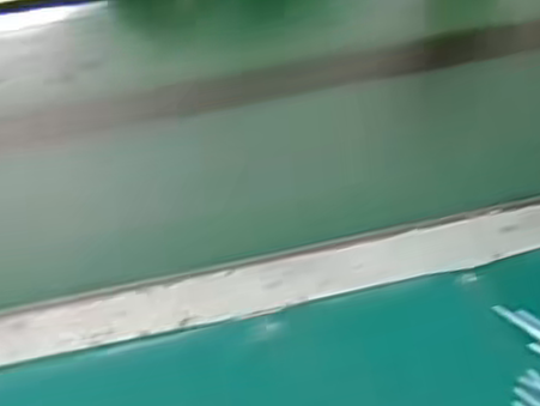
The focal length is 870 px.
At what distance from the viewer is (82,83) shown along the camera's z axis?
75.1cm

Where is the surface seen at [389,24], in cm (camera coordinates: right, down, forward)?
(10.6, -15.9, 79.0)

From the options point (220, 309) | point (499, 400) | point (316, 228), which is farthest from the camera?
point (316, 228)

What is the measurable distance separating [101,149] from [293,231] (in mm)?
207

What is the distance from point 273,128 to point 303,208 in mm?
80

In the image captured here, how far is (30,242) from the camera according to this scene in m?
0.86

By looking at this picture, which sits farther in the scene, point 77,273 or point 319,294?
point 77,273

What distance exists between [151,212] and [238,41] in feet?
0.62

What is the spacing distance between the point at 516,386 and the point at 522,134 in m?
0.24

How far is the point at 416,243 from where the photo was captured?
58.7cm

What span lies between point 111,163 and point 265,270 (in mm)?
323

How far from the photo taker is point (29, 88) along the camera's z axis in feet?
2.46

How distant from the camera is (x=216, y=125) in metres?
0.84

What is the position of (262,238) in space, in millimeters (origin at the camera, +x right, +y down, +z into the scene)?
(-8, 35, 839)

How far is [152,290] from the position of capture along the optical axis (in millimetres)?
558

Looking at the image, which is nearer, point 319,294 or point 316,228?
point 319,294

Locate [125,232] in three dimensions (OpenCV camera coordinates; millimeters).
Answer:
(-146, 30, 865)

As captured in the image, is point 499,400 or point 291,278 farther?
point 291,278

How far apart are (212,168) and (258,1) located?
16.9cm

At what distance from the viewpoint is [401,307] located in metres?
0.54

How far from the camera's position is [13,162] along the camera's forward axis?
839 millimetres

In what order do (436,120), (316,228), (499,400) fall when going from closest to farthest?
(499,400) → (436,120) → (316,228)

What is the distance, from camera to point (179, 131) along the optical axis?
2.768 ft
